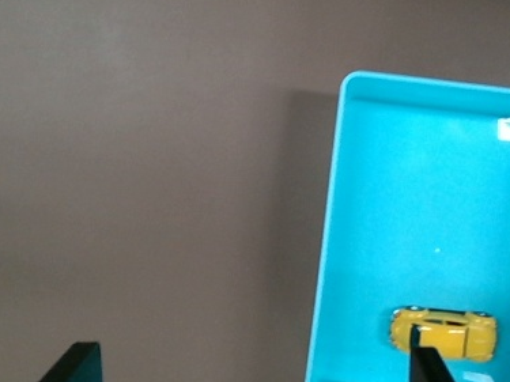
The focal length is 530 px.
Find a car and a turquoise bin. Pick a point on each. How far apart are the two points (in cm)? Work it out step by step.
Car: pixel (461, 335), depth ~ 50.9 cm
Turquoise bin: pixel (471, 197), depth ~ 53.8 cm
Difference in the image plane ~ 13.3 cm
Depth difference = 53.8 - 50.9 = 2.9 cm
Total distance = sqrt(difference in the image plane**2 + depth difference**2) = sqrt(13.3**2 + 2.9**2) = 13.6 cm
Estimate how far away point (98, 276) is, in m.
0.555
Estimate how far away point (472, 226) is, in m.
0.538
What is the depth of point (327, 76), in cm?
54.2
